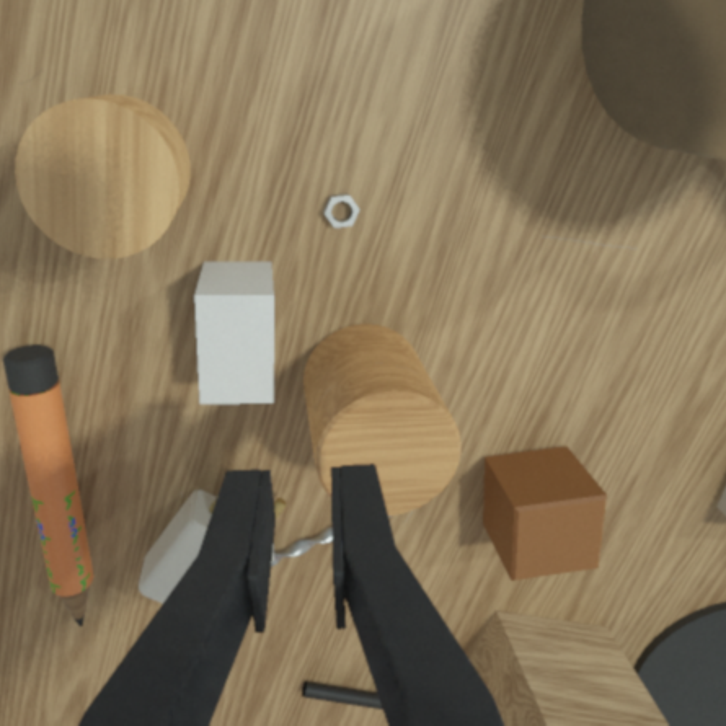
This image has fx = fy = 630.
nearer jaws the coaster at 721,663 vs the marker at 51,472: the marker
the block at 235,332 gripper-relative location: 20 mm to the left, 21 mm up and 45 mm forward
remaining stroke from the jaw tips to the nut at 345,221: 78 mm
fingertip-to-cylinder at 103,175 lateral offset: 51 mm to the left
